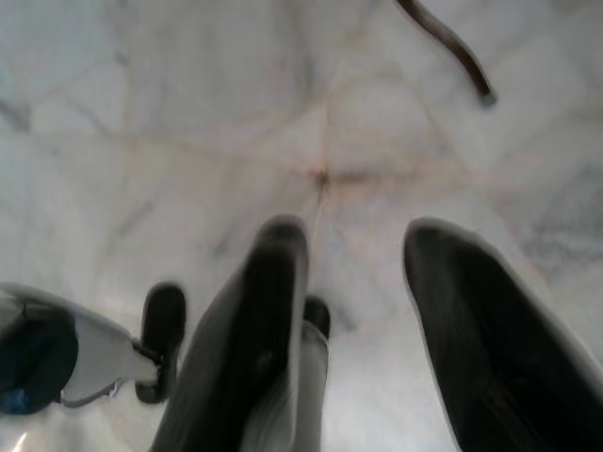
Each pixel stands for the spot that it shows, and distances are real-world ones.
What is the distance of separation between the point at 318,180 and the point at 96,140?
44.0 centimetres

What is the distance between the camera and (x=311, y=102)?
70.3 centimetres

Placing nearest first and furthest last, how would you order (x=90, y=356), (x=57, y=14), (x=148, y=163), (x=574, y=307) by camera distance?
(x=90, y=356)
(x=574, y=307)
(x=148, y=163)
(x=57, y=14)

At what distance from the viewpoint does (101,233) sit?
703 mm

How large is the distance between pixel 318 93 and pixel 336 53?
87mm

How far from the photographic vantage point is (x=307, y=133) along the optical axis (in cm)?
69.5

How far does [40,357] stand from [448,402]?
1.190 ft

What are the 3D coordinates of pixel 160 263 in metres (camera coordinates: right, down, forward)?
(-0.254, 0.075, 0.685)

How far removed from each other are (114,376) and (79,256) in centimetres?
35.1

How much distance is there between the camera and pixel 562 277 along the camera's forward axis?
61.8 centimetres

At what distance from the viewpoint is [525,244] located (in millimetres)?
631

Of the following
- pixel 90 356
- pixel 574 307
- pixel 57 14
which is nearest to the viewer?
pixel 90 356

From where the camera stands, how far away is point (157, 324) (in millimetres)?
581

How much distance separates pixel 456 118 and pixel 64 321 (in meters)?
0.656

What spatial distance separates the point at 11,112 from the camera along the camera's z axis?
2.603ft

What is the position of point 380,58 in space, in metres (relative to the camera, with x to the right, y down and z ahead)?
(0.145, -0.302, 0.705)

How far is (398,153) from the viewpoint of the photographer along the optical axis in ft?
2.220

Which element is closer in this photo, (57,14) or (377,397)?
(377,397)

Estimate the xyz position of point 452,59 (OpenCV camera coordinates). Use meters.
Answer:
(0.277, -0.297, 0.697)

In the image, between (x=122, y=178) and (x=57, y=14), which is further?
(x=57, y=14)

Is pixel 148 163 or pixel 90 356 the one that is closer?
pixel 90 356

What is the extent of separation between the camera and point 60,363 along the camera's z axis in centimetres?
34.4

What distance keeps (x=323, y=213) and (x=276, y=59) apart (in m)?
0.310
